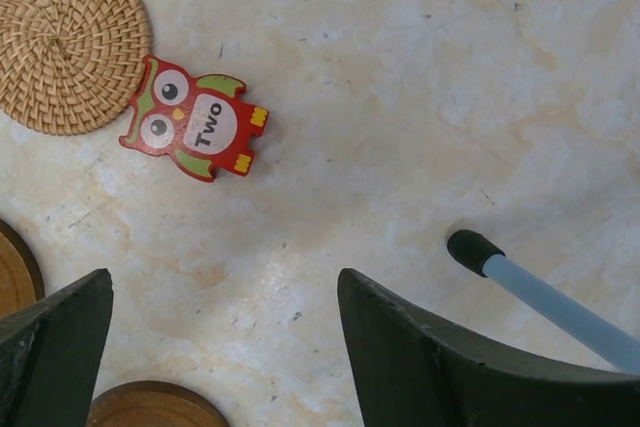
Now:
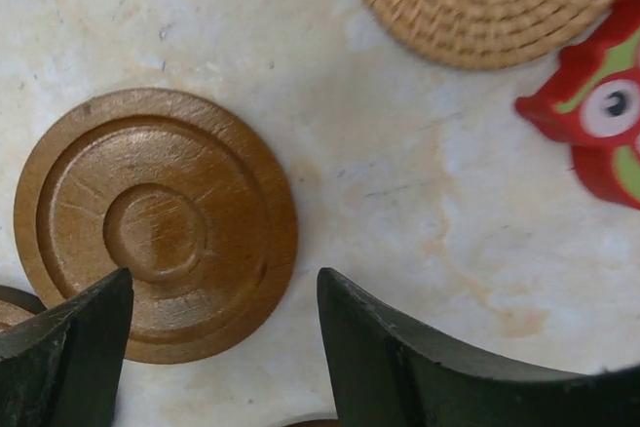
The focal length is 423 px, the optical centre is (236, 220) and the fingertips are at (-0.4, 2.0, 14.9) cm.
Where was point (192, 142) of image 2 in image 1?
out of view
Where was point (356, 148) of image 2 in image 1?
[49, 200]
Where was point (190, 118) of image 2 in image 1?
out of view
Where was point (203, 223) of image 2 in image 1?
out of view
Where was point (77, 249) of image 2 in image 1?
out of view
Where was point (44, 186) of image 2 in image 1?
out of view
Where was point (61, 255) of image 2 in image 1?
out of view
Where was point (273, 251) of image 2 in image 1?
[17, 281]
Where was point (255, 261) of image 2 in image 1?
[12, 291]
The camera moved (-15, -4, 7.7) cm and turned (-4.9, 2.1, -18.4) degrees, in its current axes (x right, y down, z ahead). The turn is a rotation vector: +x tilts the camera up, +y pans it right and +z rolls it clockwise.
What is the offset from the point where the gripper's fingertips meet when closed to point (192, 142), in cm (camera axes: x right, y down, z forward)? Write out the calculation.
In image 1: out of view, so can't triangulate
Depth by eye ≈ 15.2 cm
Right of the camera = (x − centre x) × depth ÷ focal length = (192 − 236) × 15.2 ÷ 423 = -1.6 cm
Down from the camera = (y − centre y) × depth ÷ focal length = (142 − 220) × 15.2 ÷ 423 = -2.8 cm
From the fingertips = (right, down, depth) − fingertips = (-1.6, -2.8, 15.2) − (-0.4, 2.0, 14.9) = (-1.2, -4.8, 0.3) cm
Between the fingers? no
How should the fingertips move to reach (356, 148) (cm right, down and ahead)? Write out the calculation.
In image 1: (49, 200)
Lens distortion: small
Corrected for the turn = (49, 200) rotated by (4.9, -2.1, 18.4) degrees = (50, 101)
Parallax in x = 50 − 356 = -306 px
Pixels from centre = 50 − 236 = -186 px
Depth = (focal length × move right − pixels from centre × move ahead) ÷ parallax = (423 × (-15) − (-186) × 7.7) ÷ (-306) = (-6345 − (-1432.2)) ÷ (-306) = -4912.8 ÷ (-306) = 16.1 cm
Right of the camera = (x − centre x) × depth ÷ focal length = (356 − 236) × 16.1 ÷ 423 = 4.6 cm
Down from the camera = (y − centre y) × depth ÷ focal length = (148 − 220) × 16.1 ÷ 423 = -2.7 cm
From the fingertips = (right, down, depth) − fingertips = (4.6, -2.7, 16.1) − (-0.4, 2.0, 14.9) = (5.0, -4.7, 1.2) cm
Between the fingers? no
